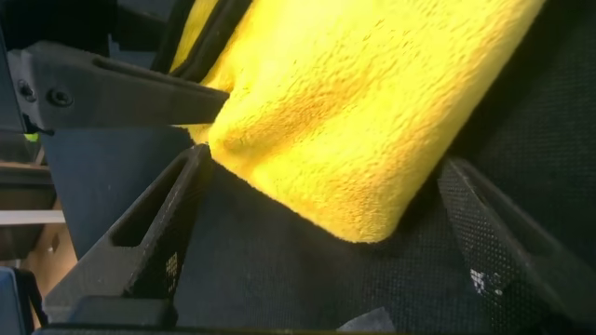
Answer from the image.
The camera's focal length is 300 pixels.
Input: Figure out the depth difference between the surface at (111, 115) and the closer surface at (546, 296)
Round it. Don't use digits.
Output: five centimetres
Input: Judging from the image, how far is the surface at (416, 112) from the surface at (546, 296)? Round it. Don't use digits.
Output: six centimetres
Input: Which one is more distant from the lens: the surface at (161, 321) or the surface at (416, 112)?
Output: the surface at (416, 112)
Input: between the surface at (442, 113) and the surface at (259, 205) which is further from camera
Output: the surface at (259, 205)
